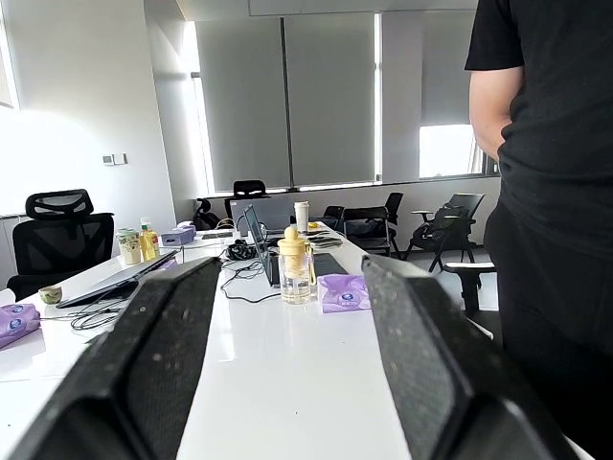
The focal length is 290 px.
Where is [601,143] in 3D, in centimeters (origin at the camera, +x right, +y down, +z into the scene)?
(35.8, -12.1, 33.8)

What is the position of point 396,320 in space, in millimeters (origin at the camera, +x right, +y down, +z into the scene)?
(25, 19, 74)

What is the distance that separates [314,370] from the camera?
17.85 inches

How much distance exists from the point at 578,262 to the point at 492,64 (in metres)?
0.37

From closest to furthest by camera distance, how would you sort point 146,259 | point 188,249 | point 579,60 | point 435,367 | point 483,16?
point 435,367
point 579,60
point 483,16
point 146,259
point 188,249

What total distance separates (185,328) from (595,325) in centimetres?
50.6

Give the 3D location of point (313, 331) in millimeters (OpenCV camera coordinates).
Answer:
(32, 167, 572)

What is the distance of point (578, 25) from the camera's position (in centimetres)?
34.7

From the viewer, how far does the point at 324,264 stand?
99.7cm

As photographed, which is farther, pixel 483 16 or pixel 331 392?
pixel 483 16

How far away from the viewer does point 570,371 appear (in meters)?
0.42

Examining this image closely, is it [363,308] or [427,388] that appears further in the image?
[363,308]

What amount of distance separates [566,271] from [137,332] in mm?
514

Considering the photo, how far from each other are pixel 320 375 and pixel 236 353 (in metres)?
0.16

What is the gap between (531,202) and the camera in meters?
0.42

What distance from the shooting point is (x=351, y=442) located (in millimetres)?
326

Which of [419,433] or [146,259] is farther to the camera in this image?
[146,259]

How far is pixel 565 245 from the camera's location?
386 mm

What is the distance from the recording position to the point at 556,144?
1.256 feet

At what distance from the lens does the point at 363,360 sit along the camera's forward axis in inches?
18.47

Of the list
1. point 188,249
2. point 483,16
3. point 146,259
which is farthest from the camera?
point 188,249

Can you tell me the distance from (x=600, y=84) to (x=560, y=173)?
0.11 metres

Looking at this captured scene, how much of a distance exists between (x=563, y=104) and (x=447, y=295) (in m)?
0.48
